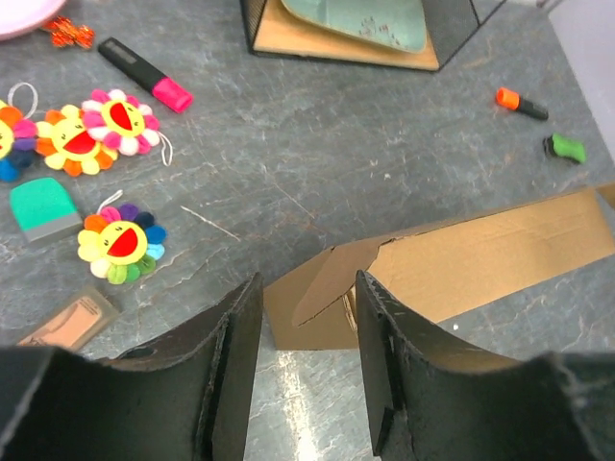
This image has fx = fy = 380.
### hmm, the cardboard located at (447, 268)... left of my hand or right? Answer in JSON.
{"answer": "right"}

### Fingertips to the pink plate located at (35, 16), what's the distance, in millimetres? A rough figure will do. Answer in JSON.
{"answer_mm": 411}

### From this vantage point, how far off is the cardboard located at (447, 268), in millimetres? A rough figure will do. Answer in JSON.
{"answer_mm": 242}

